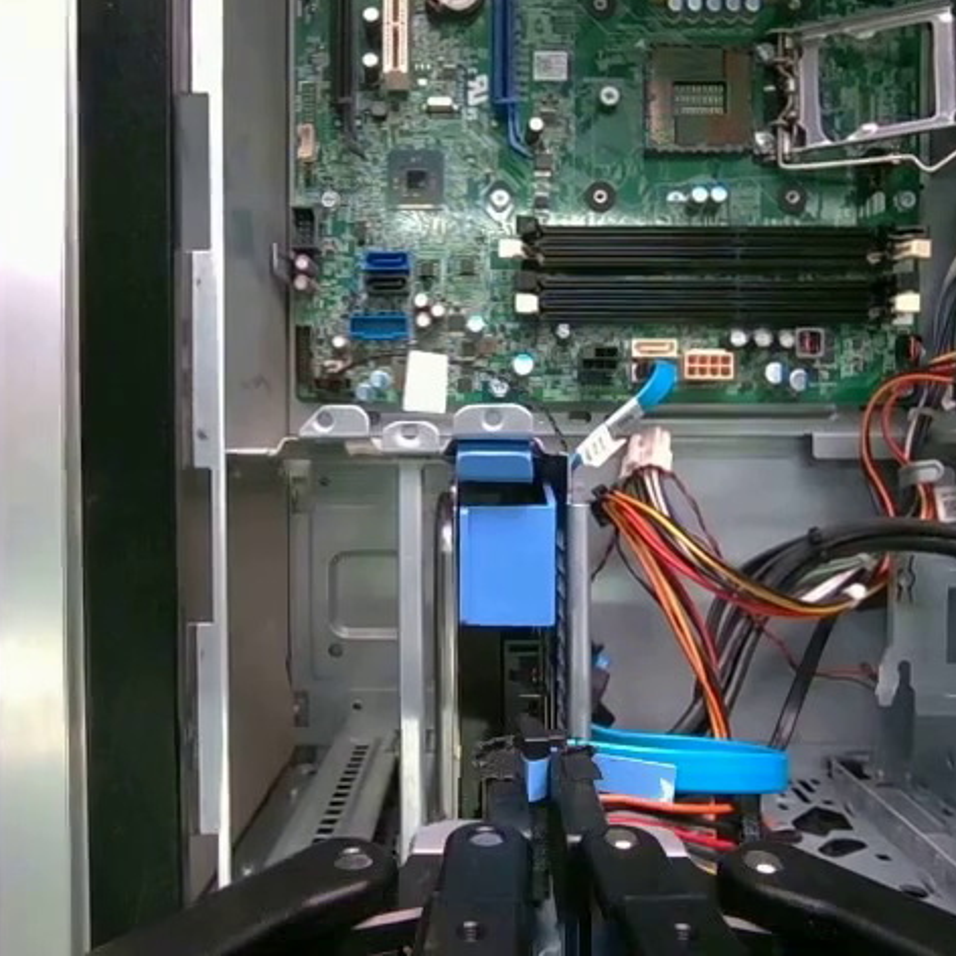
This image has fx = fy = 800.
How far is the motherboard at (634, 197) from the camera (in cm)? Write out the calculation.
Real size ~ 24.8 cm
Opposite edges: (292, 197), (920, 197)
Apparent size = 920 - 292 = 628 px
Depth = focal length * real size / apparent size = 800 * 24.8 / 628 = 31.6 cm
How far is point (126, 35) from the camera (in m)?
0.16
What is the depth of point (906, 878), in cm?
24.6
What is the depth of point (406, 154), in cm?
31.7
